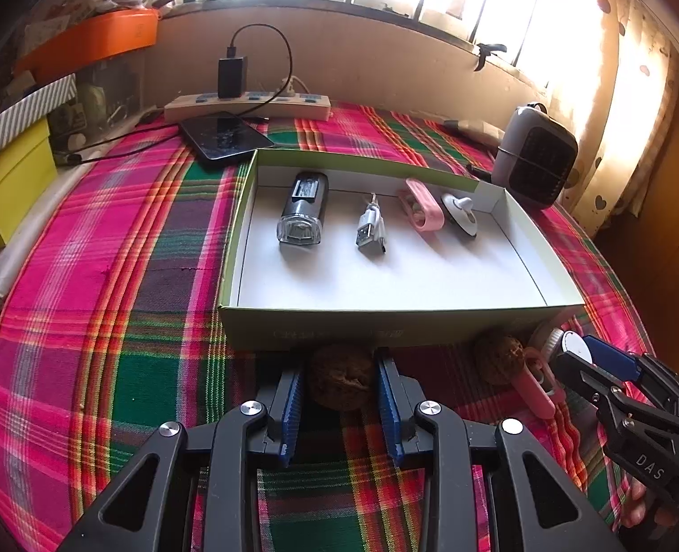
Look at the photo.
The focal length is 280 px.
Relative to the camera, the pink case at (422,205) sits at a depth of 20 cm.
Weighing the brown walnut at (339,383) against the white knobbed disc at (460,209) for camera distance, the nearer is the brown walnut.
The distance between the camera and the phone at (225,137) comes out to 26 cm.
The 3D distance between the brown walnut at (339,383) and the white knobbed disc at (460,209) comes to 18 cm.
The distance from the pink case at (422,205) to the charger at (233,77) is 34 cm.
